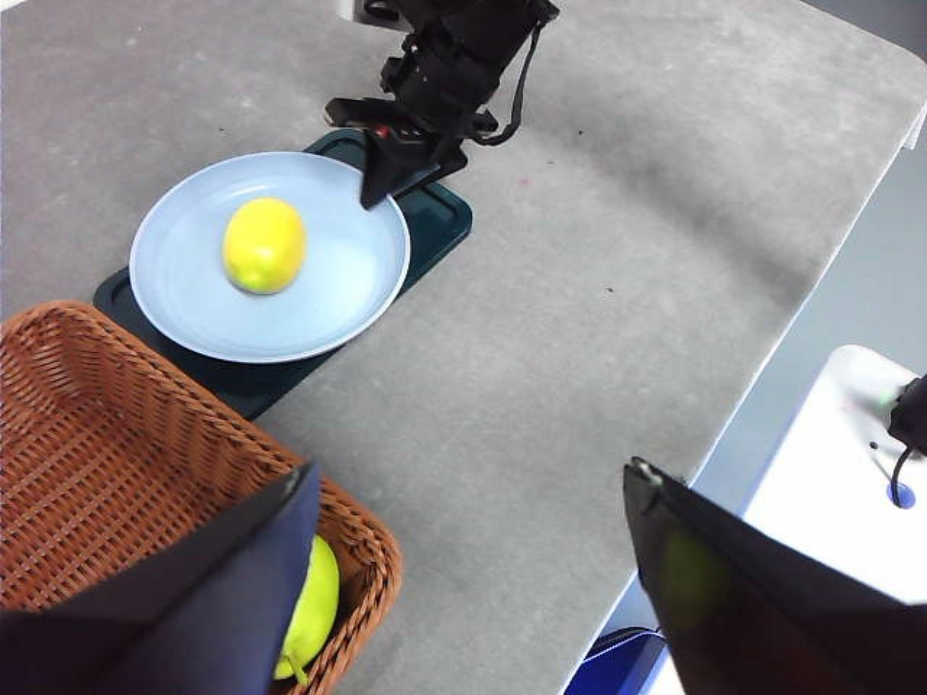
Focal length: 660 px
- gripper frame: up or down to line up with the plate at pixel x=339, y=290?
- down
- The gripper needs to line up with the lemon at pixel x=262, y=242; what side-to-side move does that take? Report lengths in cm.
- 15.2 cm left
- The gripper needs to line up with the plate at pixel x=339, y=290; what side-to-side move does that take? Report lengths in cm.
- 10.6 cm left
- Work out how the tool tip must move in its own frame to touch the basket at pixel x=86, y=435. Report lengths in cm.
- 25.4 cm left, 13.3 cm down and 27.9 cm forward
